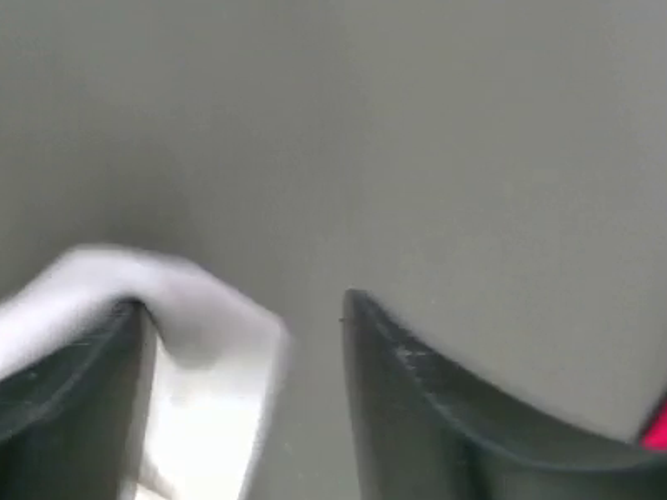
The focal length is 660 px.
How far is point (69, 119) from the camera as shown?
0.729ft

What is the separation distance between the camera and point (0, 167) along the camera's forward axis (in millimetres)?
217

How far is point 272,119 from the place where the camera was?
24.0 cm

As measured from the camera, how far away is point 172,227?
9.14 inches

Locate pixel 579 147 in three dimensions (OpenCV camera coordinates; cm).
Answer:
(9.8, -4.1, 27.0)

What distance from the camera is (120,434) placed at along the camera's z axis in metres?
0.107

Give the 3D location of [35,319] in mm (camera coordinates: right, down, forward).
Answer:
(-102, 24, 217)

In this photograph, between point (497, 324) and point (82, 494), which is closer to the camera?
point (82, 494)

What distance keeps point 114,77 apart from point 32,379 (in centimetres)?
16.2

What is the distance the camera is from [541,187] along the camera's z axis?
266mm

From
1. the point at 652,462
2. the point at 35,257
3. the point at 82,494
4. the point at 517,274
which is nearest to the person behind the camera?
the point at 652,462

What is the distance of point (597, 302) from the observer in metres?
0.274

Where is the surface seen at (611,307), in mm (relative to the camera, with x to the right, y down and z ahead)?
(111, 23, 275)

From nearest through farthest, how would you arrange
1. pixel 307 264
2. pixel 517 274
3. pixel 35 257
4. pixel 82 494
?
pixel 82 494 < pixel 35 257 < pixel 307 264 < pixel 517 274

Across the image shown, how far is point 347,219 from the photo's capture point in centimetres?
24.8

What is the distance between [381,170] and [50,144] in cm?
12.1

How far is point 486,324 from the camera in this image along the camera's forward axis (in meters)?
0.263

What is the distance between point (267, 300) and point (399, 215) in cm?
6.0

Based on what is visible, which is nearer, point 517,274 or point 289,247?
point 289,247

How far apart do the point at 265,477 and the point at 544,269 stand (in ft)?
0.440

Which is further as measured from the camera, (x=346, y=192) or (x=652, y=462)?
(x=346, y=192)

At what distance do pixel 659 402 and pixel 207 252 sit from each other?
0.193 meters

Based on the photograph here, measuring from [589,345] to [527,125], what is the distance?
0.091 metres
